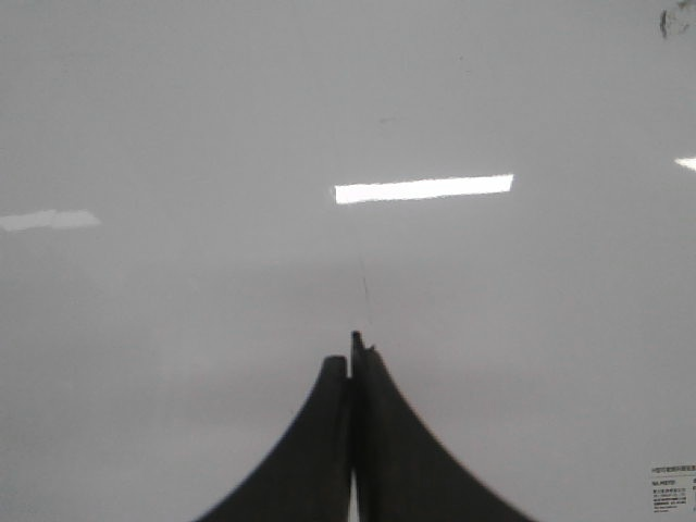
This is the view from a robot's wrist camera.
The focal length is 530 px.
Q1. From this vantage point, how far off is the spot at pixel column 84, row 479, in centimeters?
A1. The camera is 32.4 centimeters from the spot at pixel column 84, row 479.

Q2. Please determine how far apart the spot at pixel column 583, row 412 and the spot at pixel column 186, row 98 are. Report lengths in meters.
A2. Best guess: 0.286 meters.

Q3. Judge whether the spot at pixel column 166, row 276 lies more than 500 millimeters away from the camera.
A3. Nope.

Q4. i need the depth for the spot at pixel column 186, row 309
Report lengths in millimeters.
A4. That's 315 millimeters.

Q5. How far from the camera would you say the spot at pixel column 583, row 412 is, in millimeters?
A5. Approximately 296 millimeters.

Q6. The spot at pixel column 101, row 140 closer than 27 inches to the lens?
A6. Yep.

